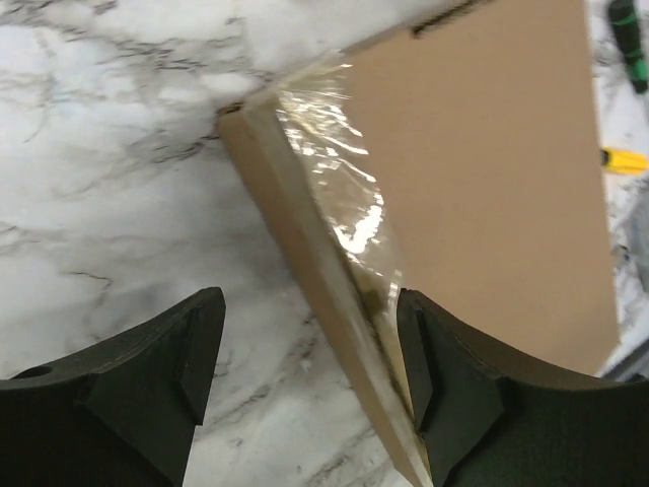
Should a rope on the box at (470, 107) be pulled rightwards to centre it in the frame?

no

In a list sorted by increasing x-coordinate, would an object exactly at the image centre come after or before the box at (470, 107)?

before

